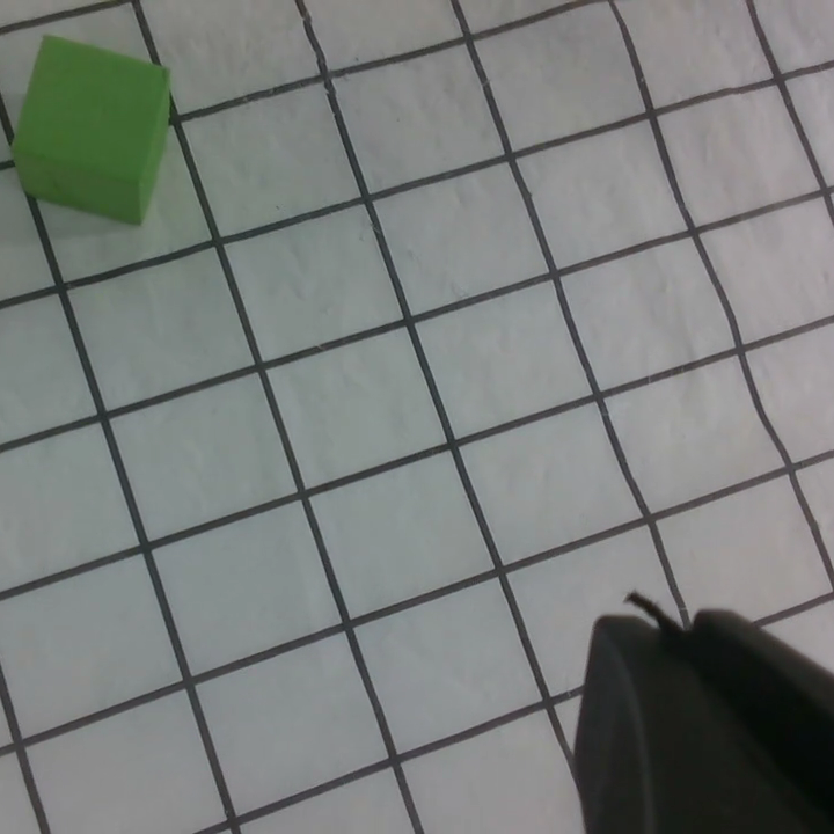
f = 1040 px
* **object width the green cube:** 4 centimeters
* **depth to the green cube:** 28 centimeters
